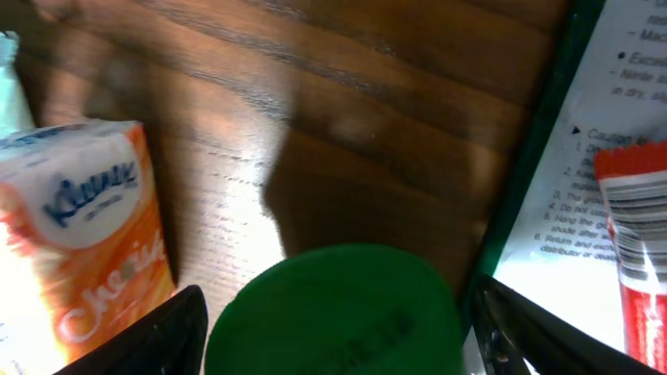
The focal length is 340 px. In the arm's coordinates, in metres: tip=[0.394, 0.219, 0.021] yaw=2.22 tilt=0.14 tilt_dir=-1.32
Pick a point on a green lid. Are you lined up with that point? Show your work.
Green lid: pixel (346, 311)
Where the gripper would land: (329, 309)
Offset right in the picture: about 0.005 m
Offset up in the picture: about 0.005 m
Picture right, in the arm's axes = (cos(yaw), sin(yaw)) = (cos(2.22), sin(2.22)) = (-0.605, 0.797)
Picture up, in the arm's axes = (-sin(yaw), cos(yaw)) = (-0.797, -0.605)
Move = offset right * picture right + offset up * picture up = 0.005 * (-0.605, 0.797) + 0.005 * (-0.797, -0.605) = (-0.007, 0.001) m
Target = tip + move = (0.394, 0.219) + (-0.007, 0.001) = (0.387, 0.220) m
Length of the move = sqrt((-0.007)^2 + 0.001^2) = 0.007 m
Lined up (within 0.02 m)? 0.007 < 0.02, so yes
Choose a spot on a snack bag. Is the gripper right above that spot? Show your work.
Snack bag: pixel (87, 277)
Where the gripper would land: (329, 309)
Offset right in the picture: about -0.063 m
Offset up in the picture: about 0.013 m
Picture right, in the arm's axes = (cos(yaw), sin(yaw)) = (cos(2.22), sin(2.22)) = (-0.605, 0.797)
Picture up, in the arm's axes = (-sin(yaw), cos(yaw)) = (-0.797, -0.605)
Move = offset right * picture right + offset up * picture up = -0.063 * (-0.605, 0.797) + 0.013 * (-0.797, -0.605) = (0.028, -0.058) m
Target = tip + move = (0.394, 0.219) + (0.028, -0.058) = (0.422, 0.161) m
Length of the move = sqrt(0.028^2 + (-0.058)^2) = 0.064 m
Lined up (within 0.02 m)? 0.064 >= 0.02, so no
